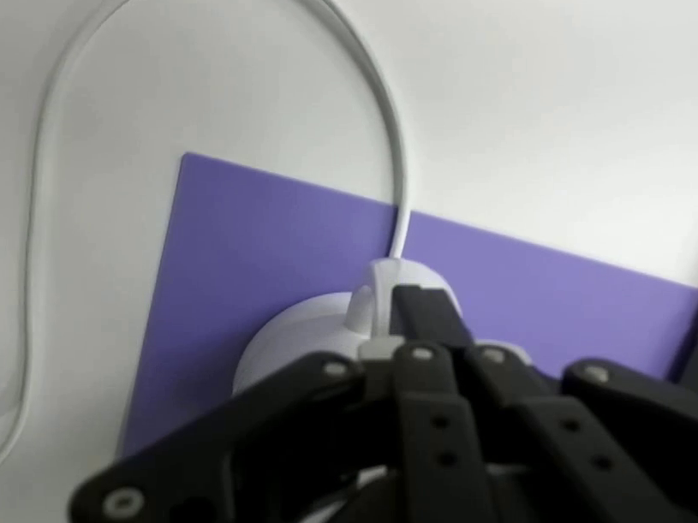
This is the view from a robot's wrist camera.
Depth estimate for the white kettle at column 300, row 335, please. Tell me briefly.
Its depth is about 32.3 centimetres.

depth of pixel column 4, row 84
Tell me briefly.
About 31.3 centimetres from the camera.

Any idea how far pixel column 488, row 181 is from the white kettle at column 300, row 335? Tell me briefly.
Approximately 12.7 centimetres.

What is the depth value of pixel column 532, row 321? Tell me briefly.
Approximately 35.5 centimetres.

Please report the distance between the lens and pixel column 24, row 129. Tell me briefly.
Roughly 32.0 centimetres.

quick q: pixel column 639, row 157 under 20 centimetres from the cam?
no

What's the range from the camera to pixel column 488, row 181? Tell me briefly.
It's about 33.3 centimetres away.

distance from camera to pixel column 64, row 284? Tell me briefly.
The depth is 34.6 centimetres.

